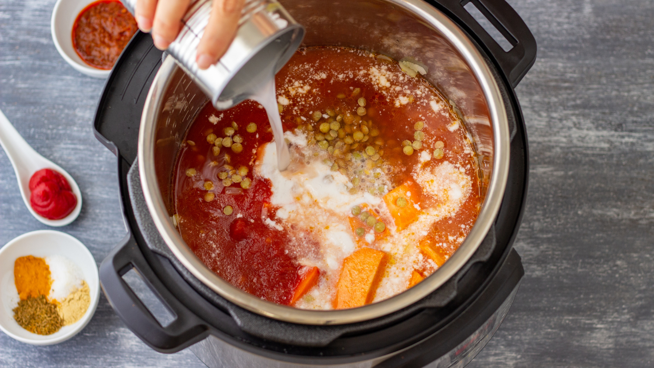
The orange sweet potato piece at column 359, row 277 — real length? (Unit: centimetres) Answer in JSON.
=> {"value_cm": 4.7}
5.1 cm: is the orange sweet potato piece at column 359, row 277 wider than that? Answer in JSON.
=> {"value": false}
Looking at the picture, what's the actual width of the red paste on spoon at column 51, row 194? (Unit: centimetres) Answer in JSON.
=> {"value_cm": 3.6}
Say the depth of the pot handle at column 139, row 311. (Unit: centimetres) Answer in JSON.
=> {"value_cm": 37.5}
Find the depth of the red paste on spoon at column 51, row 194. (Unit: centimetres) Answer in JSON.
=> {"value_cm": 52.6}
